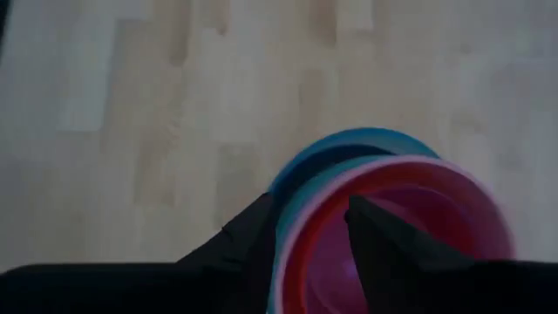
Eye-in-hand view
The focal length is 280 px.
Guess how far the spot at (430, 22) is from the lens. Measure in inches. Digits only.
13.8
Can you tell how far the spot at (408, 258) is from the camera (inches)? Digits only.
2.4
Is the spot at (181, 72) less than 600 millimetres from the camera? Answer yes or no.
yes
